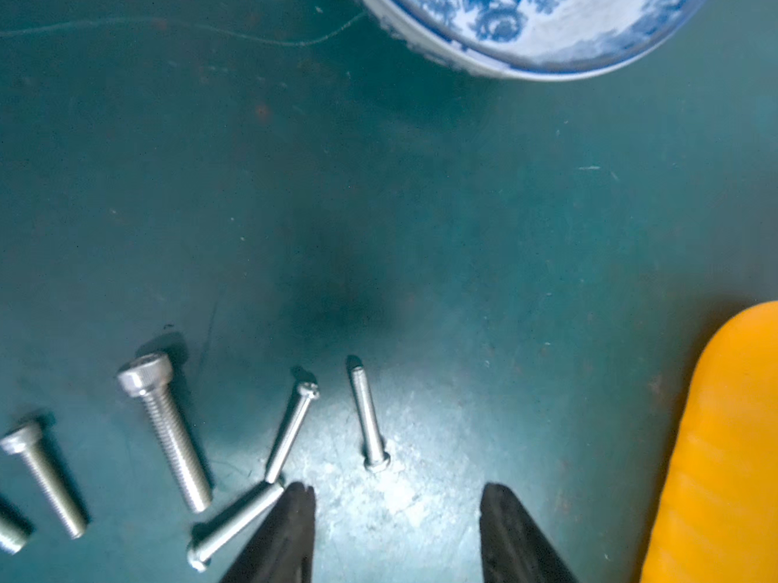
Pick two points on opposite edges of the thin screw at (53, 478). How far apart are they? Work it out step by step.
Physical size ≈ 3.3 cm
Edge pixels: (15, 430), (87, 521)
Size in the image = √((87 - 15)² + (521 - 430)²) = 116 px
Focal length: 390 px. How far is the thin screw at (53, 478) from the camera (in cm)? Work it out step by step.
Depth = focal length × physical size / size in the image = 390 × 3.3 / 116 = 11.1 cm
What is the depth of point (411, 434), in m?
0.141
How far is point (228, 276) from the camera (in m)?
0.121
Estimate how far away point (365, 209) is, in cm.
12.9
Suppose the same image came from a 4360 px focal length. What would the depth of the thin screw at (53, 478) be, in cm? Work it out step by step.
Depth = focal length × physical size / size in the image = 4360 × 3.3 / 116 = 124.0 cm
